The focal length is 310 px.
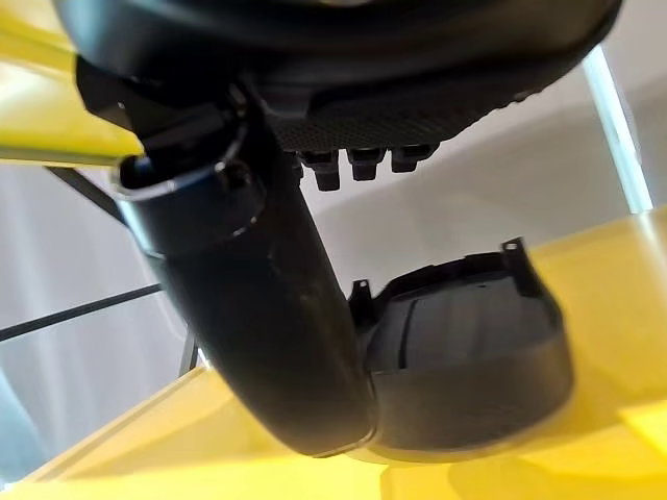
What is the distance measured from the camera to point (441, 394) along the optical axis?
11.9 cm

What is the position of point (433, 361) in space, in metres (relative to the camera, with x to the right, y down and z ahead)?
(0.053, 0.054, 0.168)

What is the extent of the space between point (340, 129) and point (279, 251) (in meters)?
0.03

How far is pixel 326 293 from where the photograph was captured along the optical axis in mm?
62

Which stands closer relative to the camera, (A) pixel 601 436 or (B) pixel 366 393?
(B) pixel 366 393

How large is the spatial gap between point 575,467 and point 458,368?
0.147 ft

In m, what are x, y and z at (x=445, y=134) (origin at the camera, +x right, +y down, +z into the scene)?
(0.023, -0.026, 0.065)

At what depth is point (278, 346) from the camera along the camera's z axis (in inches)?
2.42

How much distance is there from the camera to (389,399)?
0.13 m

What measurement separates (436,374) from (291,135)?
104mm

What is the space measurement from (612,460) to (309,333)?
0.11 meters

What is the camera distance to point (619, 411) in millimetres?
113

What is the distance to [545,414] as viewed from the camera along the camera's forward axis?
109 mm

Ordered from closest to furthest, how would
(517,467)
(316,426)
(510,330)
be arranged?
(316,426)
(517,467)
(510,330)

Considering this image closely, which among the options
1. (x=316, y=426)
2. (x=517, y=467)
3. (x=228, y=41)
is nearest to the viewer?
(x=228, y=41)

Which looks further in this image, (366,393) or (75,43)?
(366,393)

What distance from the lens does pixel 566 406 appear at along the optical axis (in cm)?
11.4

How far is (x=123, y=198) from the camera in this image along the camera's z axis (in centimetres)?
4.9

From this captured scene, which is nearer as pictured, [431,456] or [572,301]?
[431,456]

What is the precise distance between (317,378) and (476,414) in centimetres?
7.8

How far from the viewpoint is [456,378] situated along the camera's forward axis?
0.12 metres

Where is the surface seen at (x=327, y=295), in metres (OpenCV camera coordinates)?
(-0.001, 0.007, 0.063)
